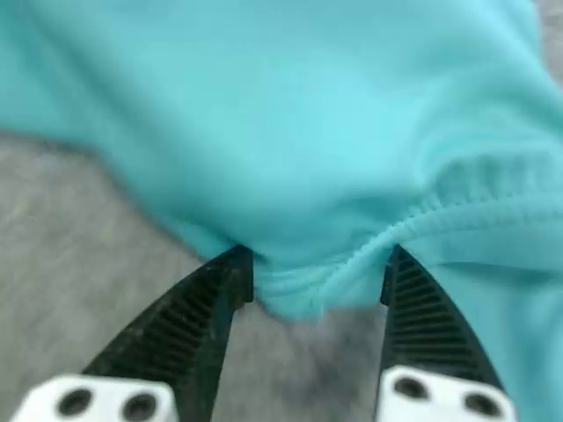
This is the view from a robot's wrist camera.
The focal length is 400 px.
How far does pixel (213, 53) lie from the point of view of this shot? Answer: About 11.3 cm
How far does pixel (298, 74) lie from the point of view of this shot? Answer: About 11.7 cm
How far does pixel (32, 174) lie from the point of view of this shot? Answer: About 12.2 cm
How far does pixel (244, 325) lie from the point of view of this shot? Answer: About 13.4 cm
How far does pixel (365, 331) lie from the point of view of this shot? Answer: About 13.7 cm
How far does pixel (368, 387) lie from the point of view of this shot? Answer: About 14.1 cm
